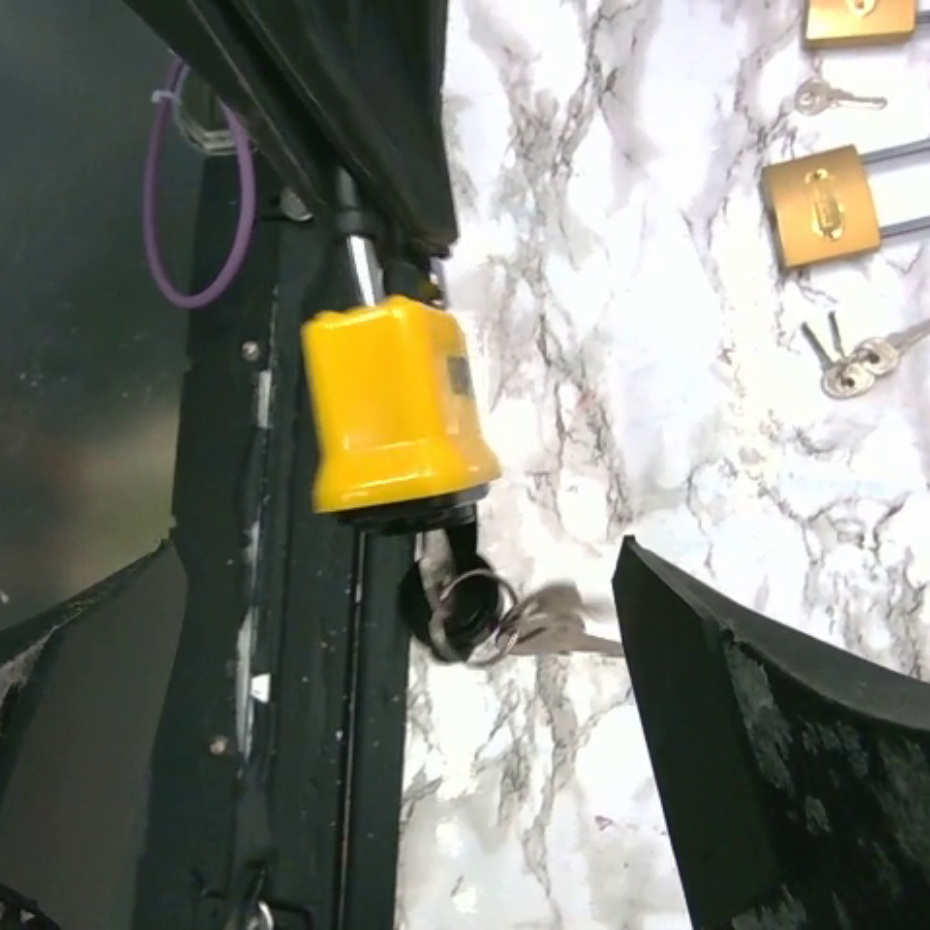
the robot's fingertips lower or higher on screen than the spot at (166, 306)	lower
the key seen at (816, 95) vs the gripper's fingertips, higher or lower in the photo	higher
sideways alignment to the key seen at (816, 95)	217 millimeters to the right
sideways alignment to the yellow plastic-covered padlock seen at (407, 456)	3 millimeters to the right
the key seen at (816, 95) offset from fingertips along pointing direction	330 millimeters
